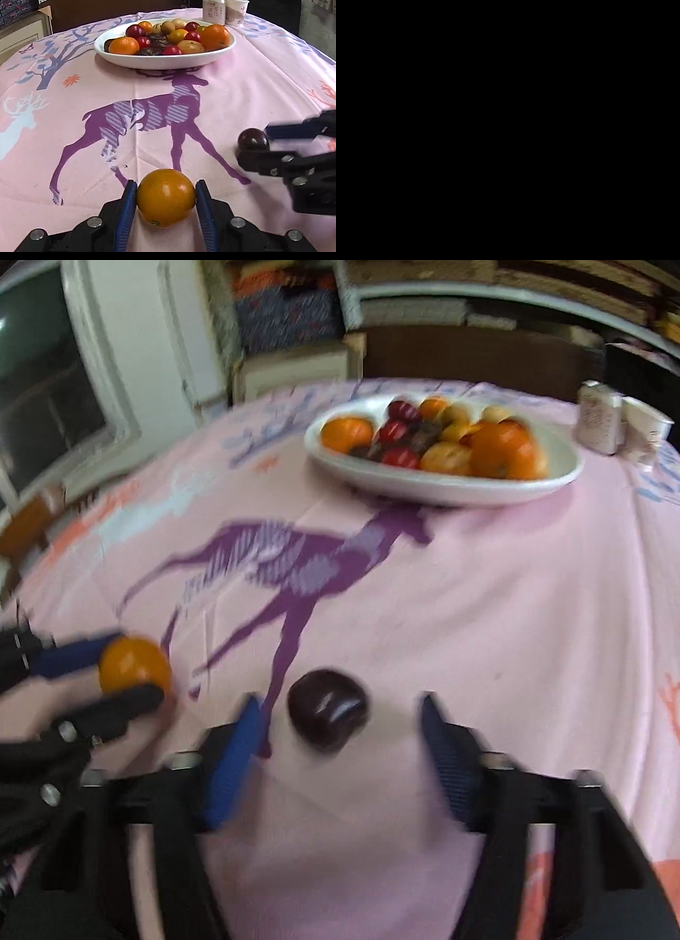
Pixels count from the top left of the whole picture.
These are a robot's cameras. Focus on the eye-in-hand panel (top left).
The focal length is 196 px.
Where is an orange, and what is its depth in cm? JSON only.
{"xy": [165, 197], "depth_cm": 10.7}
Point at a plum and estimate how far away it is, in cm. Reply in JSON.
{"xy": [252, 138], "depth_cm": 15.7}
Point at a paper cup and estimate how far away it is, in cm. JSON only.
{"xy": [236, 10], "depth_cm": 42.8}
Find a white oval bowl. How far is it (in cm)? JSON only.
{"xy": [164, 64], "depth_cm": 24.6}
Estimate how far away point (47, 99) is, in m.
0.253
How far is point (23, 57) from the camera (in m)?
0.418
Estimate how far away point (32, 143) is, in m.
0.191
